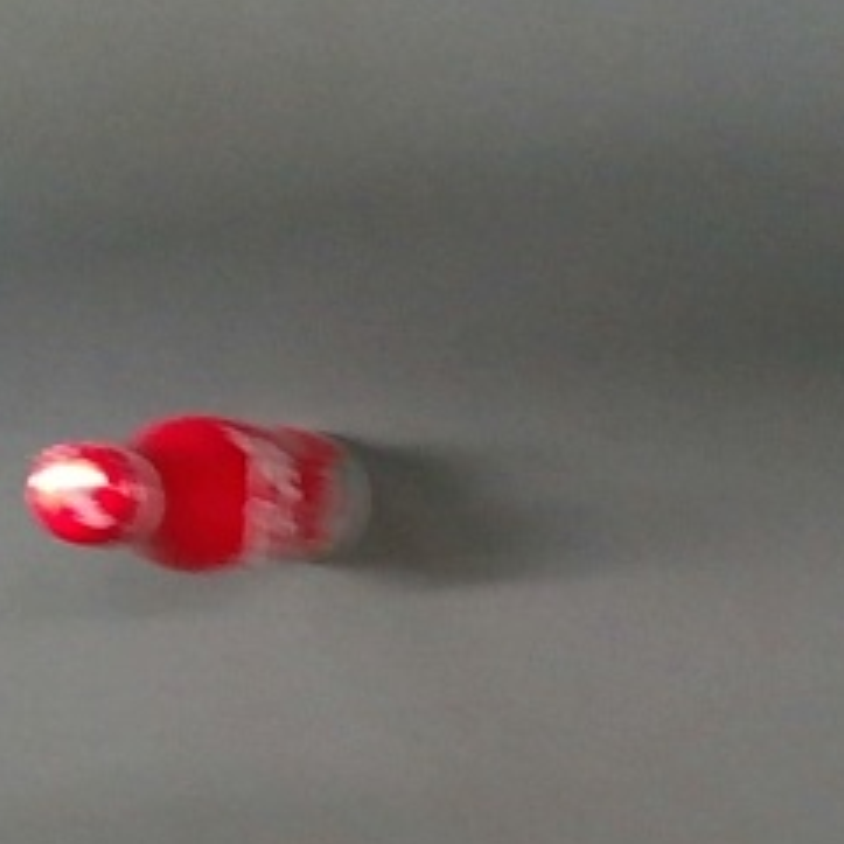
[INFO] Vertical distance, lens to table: 0.515m.
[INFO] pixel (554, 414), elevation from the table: 0.000m.
